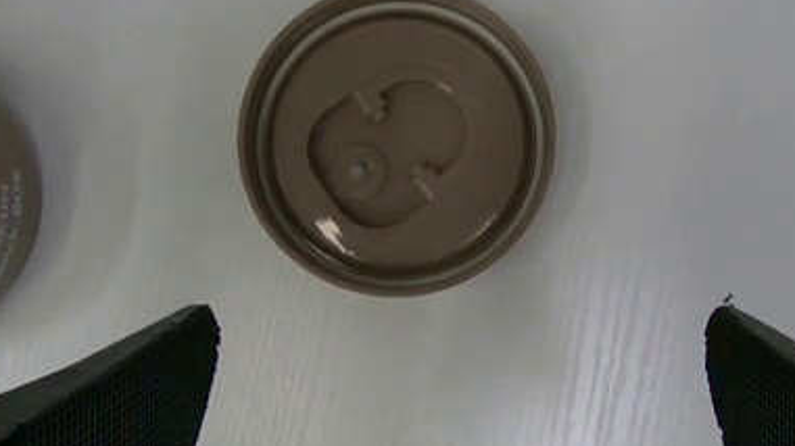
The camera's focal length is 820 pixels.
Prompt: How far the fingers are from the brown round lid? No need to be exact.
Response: About 18 cm straight-line.

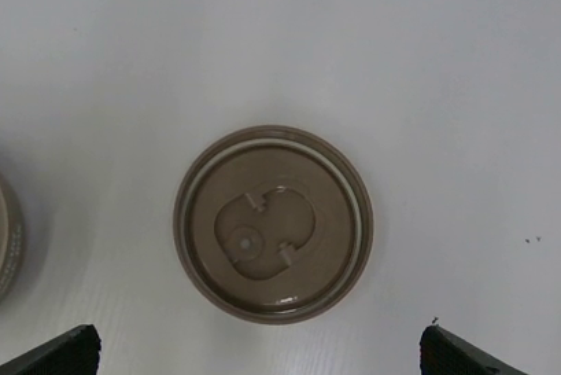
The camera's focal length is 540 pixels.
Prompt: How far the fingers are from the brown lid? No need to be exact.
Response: About 18 cm straight-line.

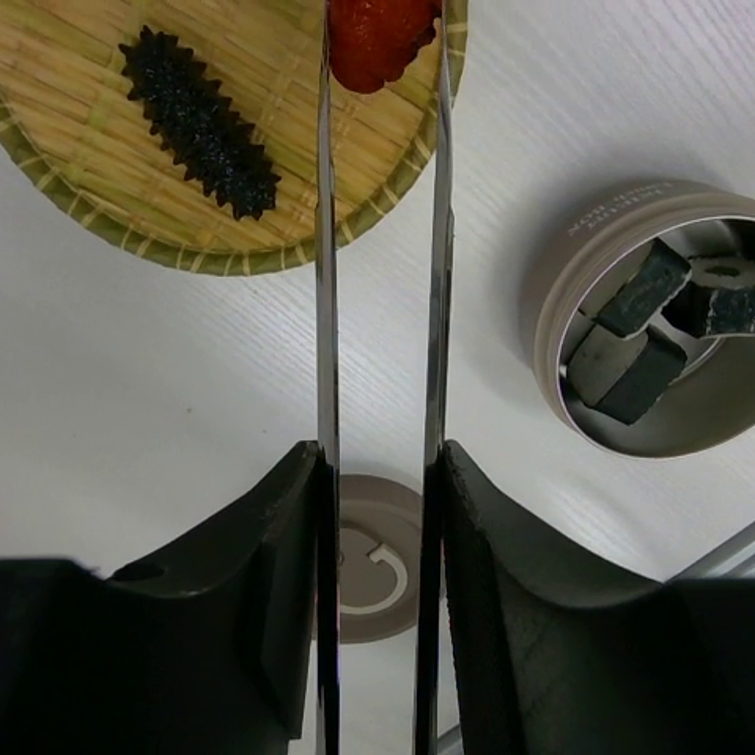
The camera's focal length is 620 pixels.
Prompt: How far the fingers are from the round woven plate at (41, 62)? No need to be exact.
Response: About 19 cm straight-line.

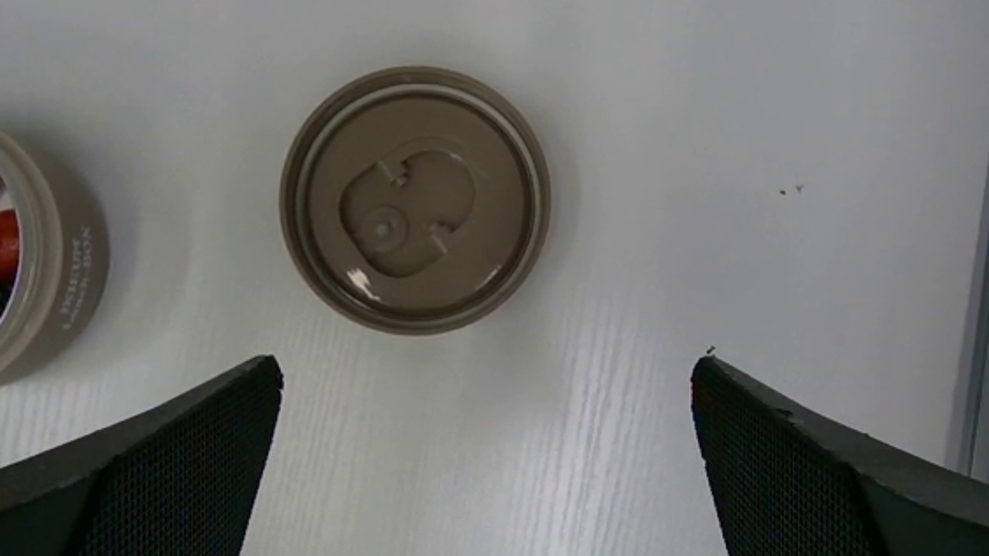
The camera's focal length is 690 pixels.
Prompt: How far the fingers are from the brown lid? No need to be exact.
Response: About 17 cm straight-line.

